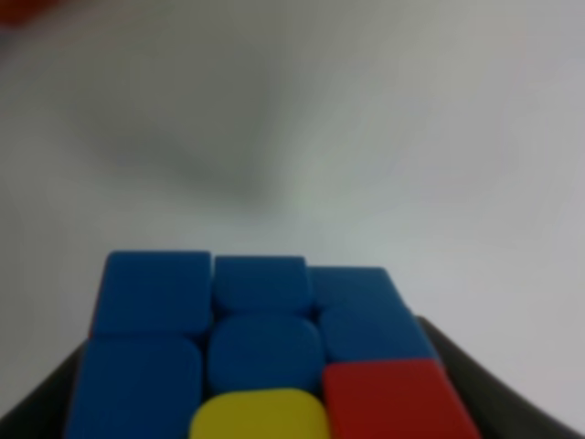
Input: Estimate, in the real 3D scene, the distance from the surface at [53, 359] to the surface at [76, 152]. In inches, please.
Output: About 3.2 inches.
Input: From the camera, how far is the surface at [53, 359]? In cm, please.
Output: About 21.9 centimetres.
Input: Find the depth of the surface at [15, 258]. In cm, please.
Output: About 20.8 centimetres.
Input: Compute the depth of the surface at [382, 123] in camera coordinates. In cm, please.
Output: About 20.1 centimetres.
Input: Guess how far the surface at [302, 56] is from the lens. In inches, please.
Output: About 7.6 inches.
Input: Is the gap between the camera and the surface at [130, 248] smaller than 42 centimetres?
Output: Yes.
